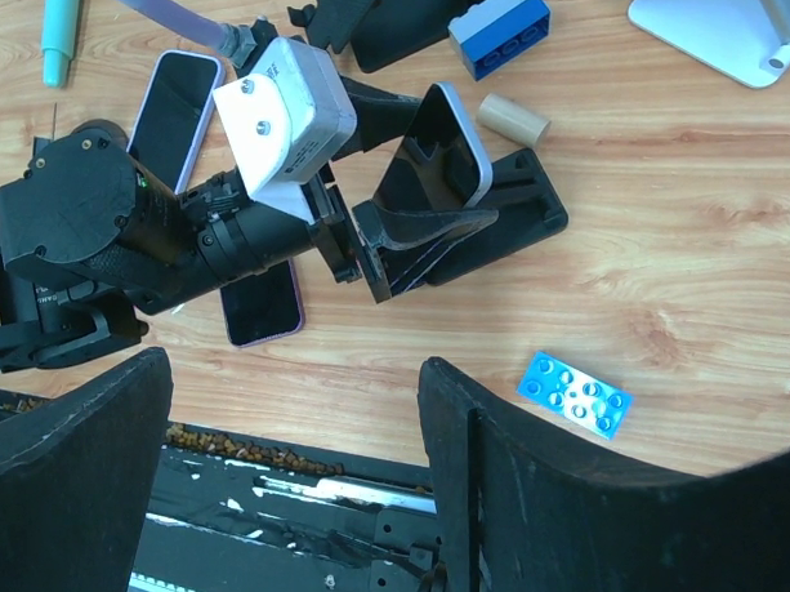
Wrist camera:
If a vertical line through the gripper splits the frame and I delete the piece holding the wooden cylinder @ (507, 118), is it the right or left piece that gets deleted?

Right

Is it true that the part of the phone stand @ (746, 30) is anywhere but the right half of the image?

No

